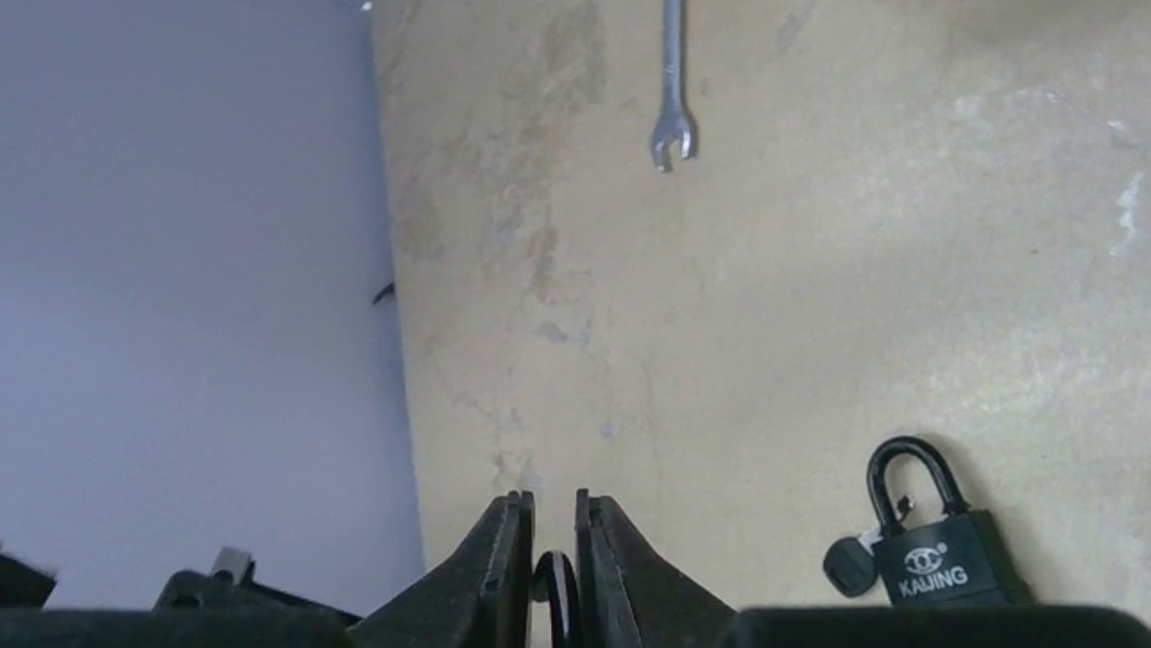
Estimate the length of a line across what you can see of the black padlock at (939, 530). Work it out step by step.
Real size ≈ 5.1 cm
Endpoints: (875, 563), (979, 510)
Size in the image = √((979 − 875)² + (563 − 510)²) = 117 px
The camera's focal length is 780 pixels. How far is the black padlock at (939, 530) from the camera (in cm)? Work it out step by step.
Depth = focal length × real size ÷ size in the image = 780 × 5.1 ÷ 117 = 34.0 cm
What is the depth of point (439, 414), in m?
0.759
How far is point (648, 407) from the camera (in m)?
0.507
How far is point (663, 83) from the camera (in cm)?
47.6
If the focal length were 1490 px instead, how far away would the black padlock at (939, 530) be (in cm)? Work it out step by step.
Depth = focal length × real size ÷ size in the image = 1490 × 5.1 ÷ 117 = 64.9 cm
